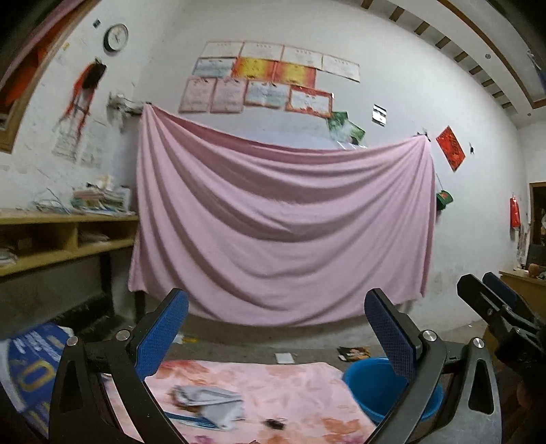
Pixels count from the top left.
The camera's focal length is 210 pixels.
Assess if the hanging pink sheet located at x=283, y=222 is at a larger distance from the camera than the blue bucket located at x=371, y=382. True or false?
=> True.
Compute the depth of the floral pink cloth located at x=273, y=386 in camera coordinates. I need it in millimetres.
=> Approx. 306 millimetres.
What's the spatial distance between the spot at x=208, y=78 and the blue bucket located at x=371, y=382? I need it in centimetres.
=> Approx. 168.2 centimetres.
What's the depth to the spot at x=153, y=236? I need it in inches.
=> Approx. 37.4 inches.
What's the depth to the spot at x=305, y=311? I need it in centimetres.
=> Approx. 104.8 centimetres.
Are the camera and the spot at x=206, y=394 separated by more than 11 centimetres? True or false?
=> True.
